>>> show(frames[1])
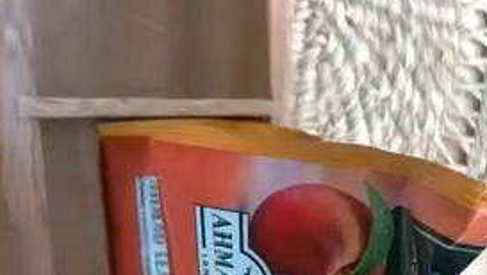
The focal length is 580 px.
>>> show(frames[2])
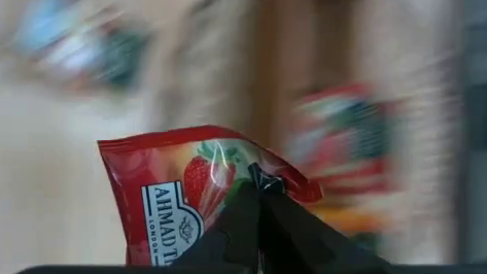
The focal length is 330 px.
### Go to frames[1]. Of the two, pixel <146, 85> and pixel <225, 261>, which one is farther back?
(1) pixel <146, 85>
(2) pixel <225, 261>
1

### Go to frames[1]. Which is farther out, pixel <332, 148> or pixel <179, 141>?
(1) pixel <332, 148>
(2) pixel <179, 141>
2

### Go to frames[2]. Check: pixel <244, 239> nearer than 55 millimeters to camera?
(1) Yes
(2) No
2

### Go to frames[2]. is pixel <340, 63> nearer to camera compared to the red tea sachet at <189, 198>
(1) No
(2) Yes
1

